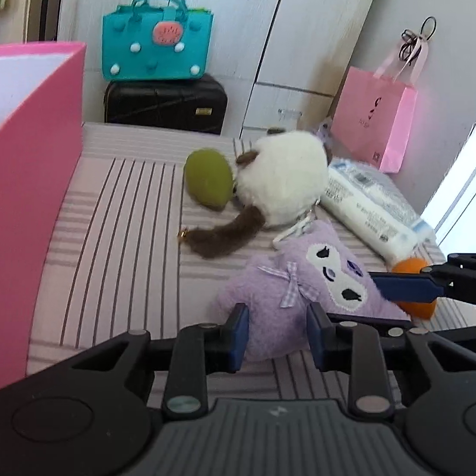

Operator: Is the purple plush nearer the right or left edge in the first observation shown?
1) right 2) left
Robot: 1) right
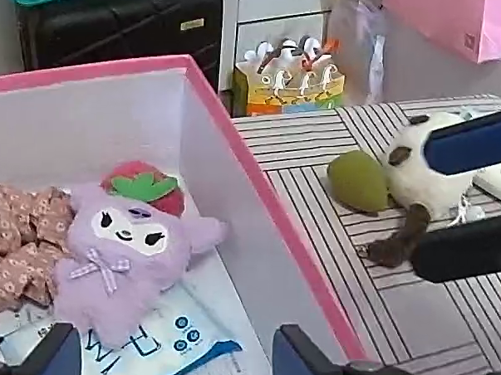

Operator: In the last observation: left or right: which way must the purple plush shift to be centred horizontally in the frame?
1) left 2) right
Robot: 2) right
